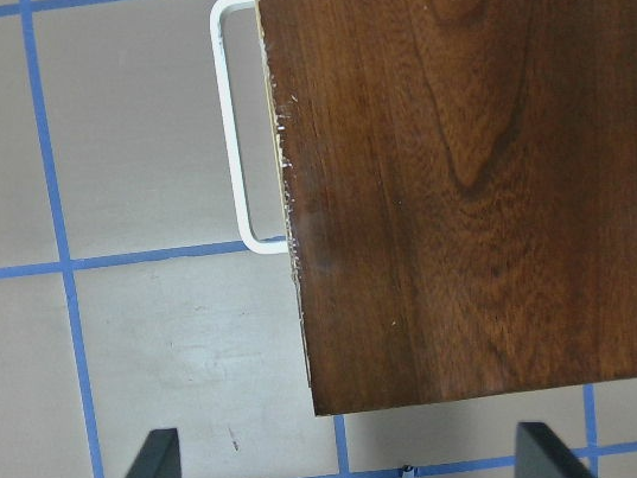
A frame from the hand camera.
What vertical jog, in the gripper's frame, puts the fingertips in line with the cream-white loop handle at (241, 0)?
7.3 in up.
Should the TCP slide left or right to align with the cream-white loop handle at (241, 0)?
Left.
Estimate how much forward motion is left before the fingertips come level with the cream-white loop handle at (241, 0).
8.1 in.
